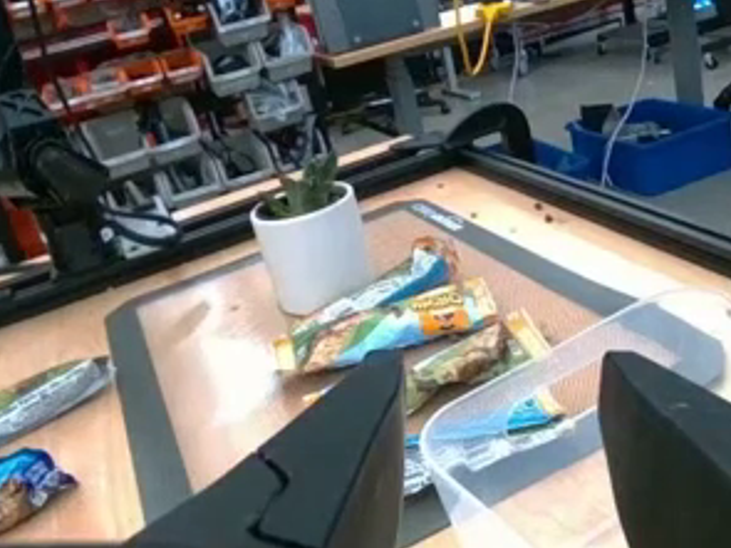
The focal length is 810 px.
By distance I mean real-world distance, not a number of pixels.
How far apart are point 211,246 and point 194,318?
14.0 centimetres

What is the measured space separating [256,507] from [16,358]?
62.4 cm

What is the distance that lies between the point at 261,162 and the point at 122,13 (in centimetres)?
56.1

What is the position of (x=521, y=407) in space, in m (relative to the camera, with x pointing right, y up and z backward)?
(0.075, -0.064, -0.384)

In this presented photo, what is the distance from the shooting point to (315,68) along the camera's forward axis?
236.1 cm

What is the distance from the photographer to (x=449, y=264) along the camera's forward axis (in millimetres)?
554

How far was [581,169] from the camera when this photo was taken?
2.802 metres

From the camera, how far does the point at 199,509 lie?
0.215 feet

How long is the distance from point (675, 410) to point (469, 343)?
1.192 feet

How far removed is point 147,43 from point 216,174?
0.411 metres

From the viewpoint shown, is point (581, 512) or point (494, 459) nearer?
point (581, 512)

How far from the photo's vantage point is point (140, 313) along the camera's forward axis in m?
0.653

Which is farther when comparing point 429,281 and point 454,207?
point 454,207

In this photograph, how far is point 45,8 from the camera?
83.50 inches

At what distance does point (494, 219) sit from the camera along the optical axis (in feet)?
2.114

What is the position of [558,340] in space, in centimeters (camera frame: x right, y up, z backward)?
(11.1, -3.8, -45.5)

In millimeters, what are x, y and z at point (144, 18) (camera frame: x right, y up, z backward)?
(-594, 693, -2210)

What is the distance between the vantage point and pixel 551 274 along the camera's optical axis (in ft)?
1.744

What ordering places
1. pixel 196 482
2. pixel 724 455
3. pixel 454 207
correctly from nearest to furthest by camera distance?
pixel 724 455
pixel 196 482
pixel 454 207

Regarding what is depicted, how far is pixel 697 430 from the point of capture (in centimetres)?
7.8

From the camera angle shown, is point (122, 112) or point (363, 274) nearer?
point (363, 274)

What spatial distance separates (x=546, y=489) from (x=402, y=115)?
2.510m

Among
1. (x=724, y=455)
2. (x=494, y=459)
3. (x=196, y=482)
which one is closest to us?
(x=724, y=455)
